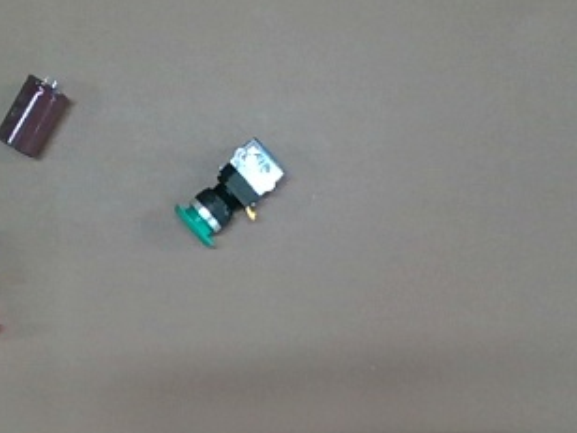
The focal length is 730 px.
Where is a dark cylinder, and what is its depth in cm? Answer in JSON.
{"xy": [34, 117], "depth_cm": 51.0}
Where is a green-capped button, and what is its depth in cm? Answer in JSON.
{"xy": [231, 195], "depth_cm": 51.4}
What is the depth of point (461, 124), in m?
0.529
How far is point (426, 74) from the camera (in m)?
0.525
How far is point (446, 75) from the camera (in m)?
0.525
